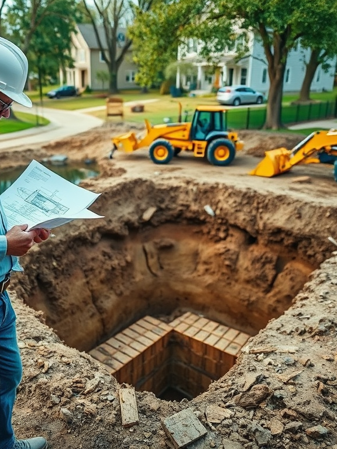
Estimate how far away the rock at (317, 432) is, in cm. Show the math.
Edges: (306, 434), (328, 429)
Real size ~ 17.0 cm
Size in pixels = sqrt((328 - 306)**2 + (434 - 429)**2) = 23 px
Focal length ~ 410 px
Distance from the camera = focal length * real size / size in pixels = 410 * 17.0 / 23 = 303.0 cm
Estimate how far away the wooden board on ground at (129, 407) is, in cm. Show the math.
Edges: (127, 387), (131, 426)
Real size ~ 32.3 cm
Size in pixels = sqrt((131 - 127)**2 + (426 - 387)**2) = 39 px
Distance from the camera = focal length * real size / size in pixels = 410 * 32.3 / 39 = 339.6 cm
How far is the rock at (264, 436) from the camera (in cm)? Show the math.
Edges: (260, 425), (260, 446)
Real size ~ 16.2 cm
Size in pixels = 446 - 425 = 21 px
Distance from the camera = focal length * real size / size in pixels = 410 * 16.2 / 21 = 316.3 cm
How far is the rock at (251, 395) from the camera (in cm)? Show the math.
Edges: (239, 406), (268, 386)
Real size ~ 29.4 cm
Size in pixels = sqrt((268 - 239)**2 + (406 - 386)**2) = 35 px
Distance from the camera = focal length * real size / size in pixels = 410 * 29.4 / 35 = 344.4 cm
